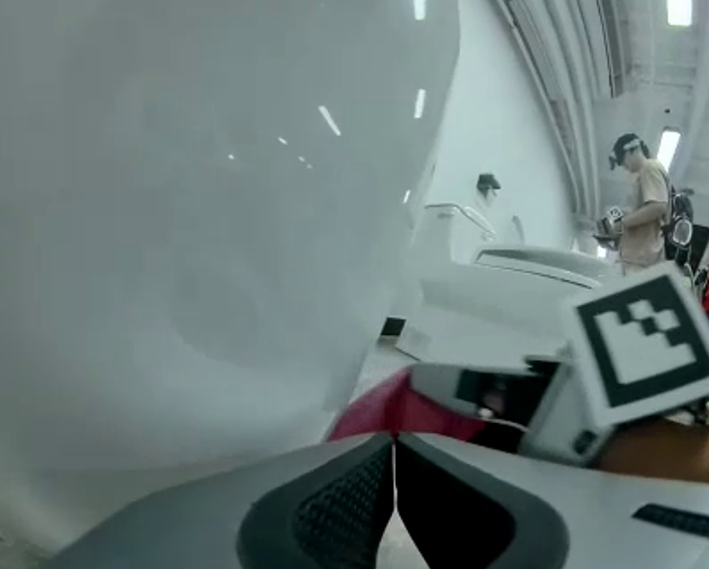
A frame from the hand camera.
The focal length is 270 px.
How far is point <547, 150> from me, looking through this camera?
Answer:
88.9 inches.
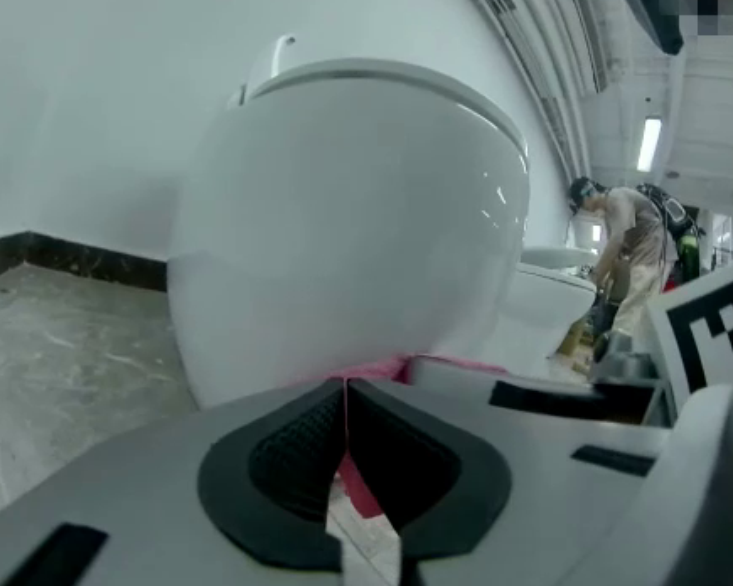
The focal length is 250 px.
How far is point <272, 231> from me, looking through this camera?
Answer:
6.5 inches.
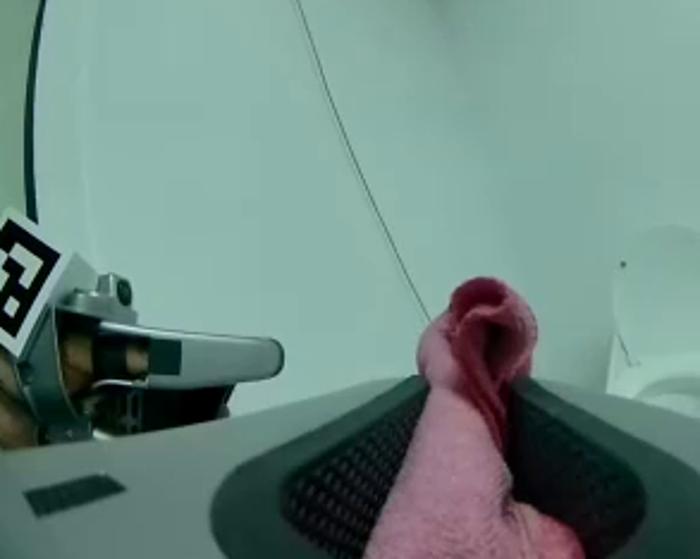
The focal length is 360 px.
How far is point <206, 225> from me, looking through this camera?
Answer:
32.3 inches.
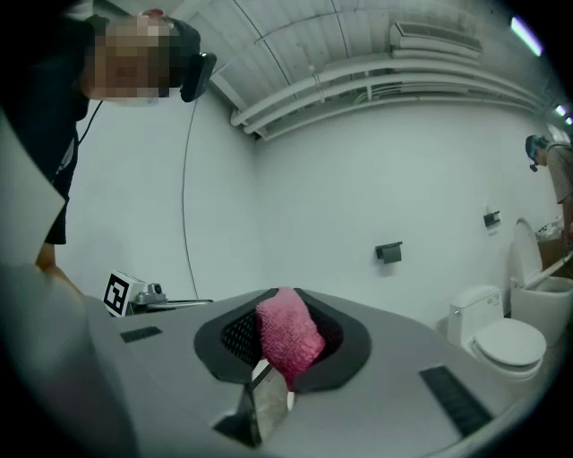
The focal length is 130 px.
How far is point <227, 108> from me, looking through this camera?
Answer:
45.7 inches.
